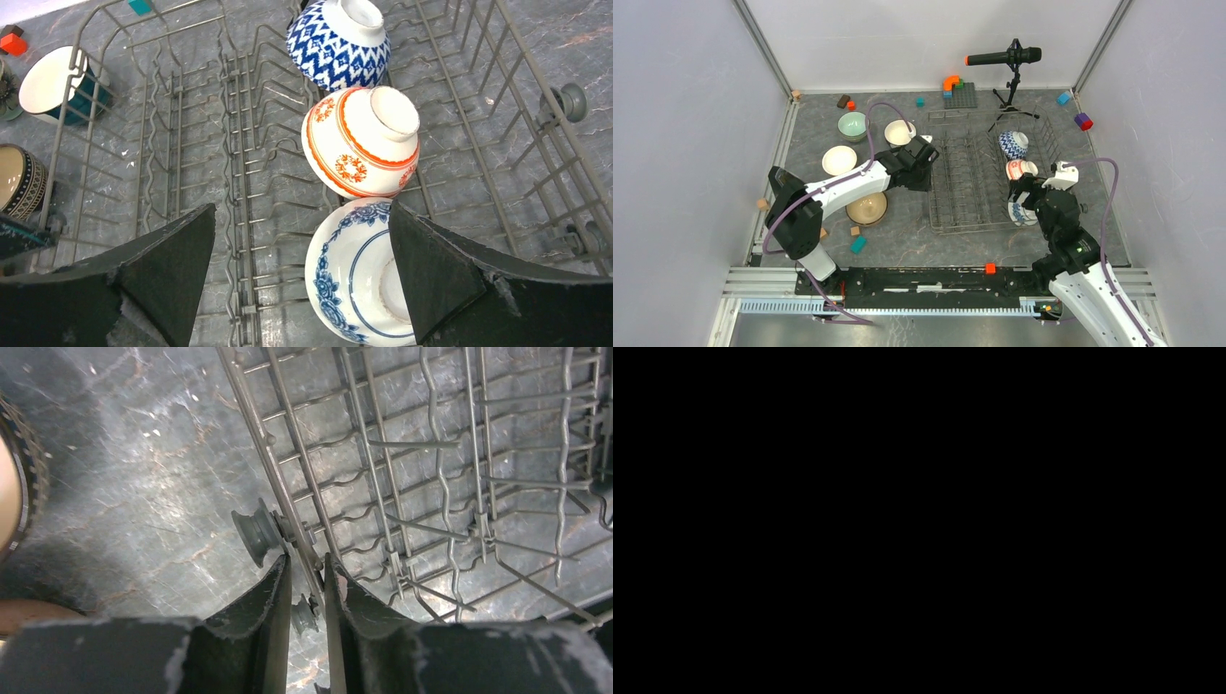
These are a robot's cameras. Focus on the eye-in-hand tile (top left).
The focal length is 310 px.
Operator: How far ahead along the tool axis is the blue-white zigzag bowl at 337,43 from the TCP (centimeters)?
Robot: Around 19.0 cm
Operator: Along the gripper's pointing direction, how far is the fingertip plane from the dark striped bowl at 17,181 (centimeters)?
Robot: Around 14.5 cm
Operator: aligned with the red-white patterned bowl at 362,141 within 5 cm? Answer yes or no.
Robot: No
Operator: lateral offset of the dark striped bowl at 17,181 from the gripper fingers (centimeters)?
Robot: 34.0 cm left
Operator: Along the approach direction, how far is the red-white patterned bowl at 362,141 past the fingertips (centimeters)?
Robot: Around 9.1 cm
